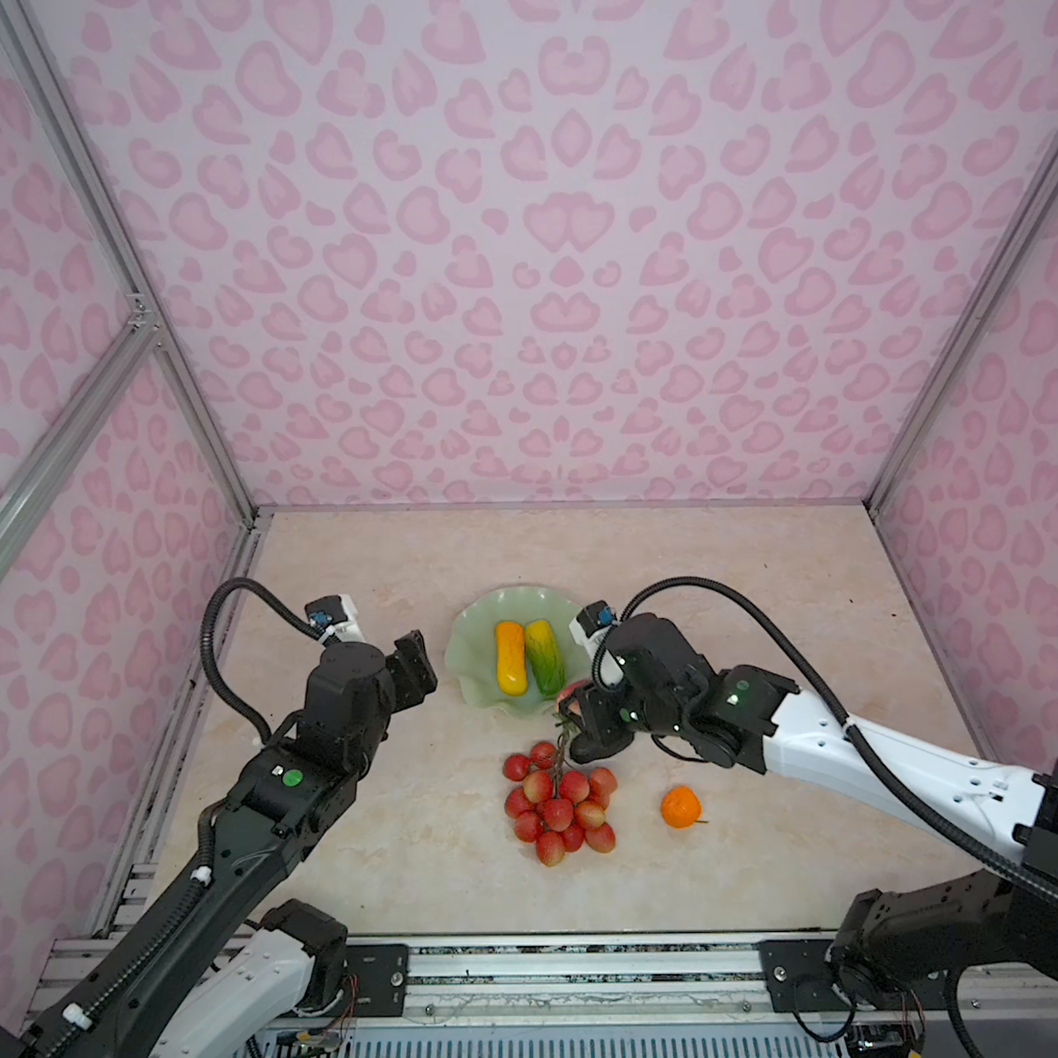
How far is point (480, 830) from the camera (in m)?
0.862
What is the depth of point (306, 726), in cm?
57.6
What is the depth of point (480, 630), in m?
1.012
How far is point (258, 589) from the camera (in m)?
0.596
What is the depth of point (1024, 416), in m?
0.920
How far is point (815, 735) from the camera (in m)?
0.522
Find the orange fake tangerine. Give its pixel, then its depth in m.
(681, 808), 0.838 m
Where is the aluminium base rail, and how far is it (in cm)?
(538, 995), 73.9 cm
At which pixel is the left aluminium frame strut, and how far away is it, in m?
(137, 332), 0.909 m
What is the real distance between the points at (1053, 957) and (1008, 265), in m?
0.860
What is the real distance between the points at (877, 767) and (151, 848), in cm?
87.7
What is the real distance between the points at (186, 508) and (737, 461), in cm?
95.6
